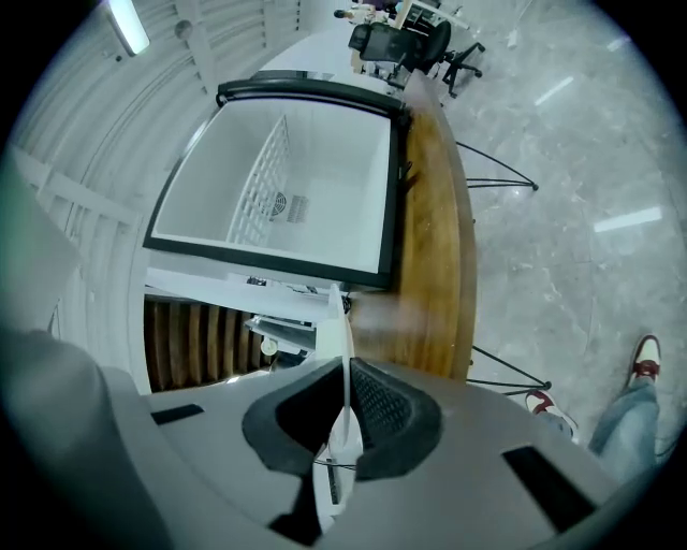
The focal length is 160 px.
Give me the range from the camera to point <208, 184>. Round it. It's roughly 36 cm from the lens.
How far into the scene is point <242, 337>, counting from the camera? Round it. Roughly 309 cm.
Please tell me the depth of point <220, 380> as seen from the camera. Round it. About 247 cm from the camera.
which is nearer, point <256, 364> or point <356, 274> The closer one is point <356, 274>.
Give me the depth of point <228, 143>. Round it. That's 37 cm.
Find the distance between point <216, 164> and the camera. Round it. Estimated at 36 cm.
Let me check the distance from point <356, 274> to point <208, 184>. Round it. About 51 cm.
